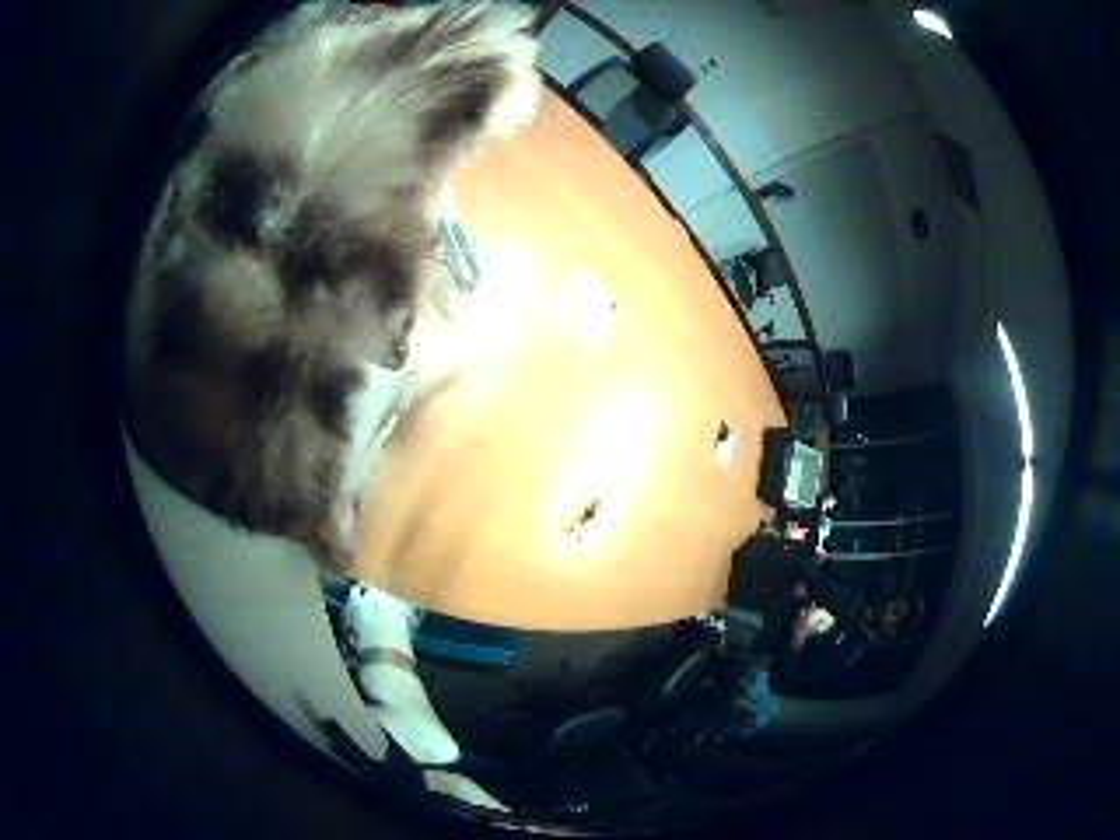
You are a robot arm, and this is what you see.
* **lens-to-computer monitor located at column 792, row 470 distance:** 115.2 centimeters
